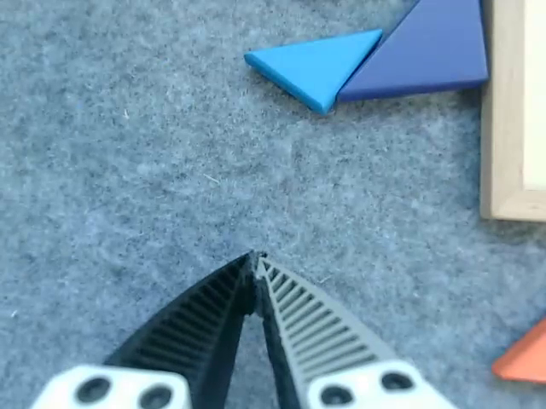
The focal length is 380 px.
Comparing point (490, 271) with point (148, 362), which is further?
point (490, 271)

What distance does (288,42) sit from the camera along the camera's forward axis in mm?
136

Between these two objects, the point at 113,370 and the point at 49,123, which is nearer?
the point at 113,370

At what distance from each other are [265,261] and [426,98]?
0.08 m

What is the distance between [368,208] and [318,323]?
0.166 feet

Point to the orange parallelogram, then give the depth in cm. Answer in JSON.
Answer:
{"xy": [525, 357], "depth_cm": 11.3}

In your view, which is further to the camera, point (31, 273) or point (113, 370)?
point (31, 273)

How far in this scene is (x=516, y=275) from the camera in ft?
0.40

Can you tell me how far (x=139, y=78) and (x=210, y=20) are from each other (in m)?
0.03

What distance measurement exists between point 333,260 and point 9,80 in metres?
0.14

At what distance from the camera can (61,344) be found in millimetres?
140

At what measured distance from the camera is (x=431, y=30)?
12.4 cm

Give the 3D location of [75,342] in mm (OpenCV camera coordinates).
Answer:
(-71, 49, 139)

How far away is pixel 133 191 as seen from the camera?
14.0 centimetres

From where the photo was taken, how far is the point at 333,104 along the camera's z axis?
133 mm

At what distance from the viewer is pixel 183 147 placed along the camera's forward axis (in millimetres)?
138

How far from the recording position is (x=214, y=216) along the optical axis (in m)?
0.14

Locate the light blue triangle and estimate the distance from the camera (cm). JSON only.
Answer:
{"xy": [316, 61], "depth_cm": 12.6}

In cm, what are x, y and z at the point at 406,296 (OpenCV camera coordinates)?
(4.3, 3.0, 12.6)
